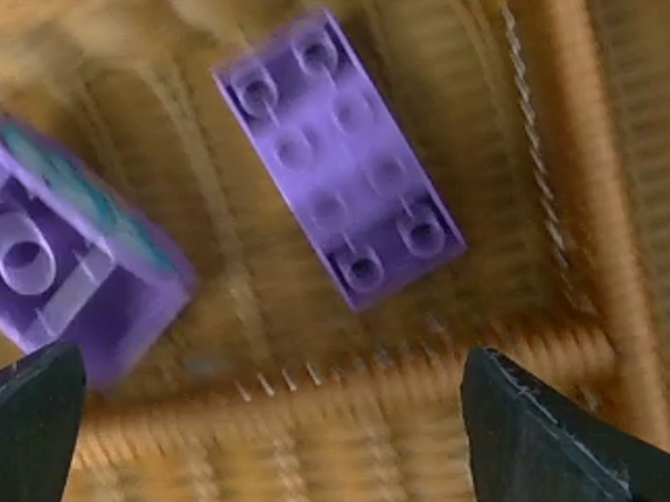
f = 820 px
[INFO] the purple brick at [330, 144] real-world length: 0.065 m.
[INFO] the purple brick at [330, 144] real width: 0.031 m.
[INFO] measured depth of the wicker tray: 0.199 m.
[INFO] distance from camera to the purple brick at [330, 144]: 0.190 m.
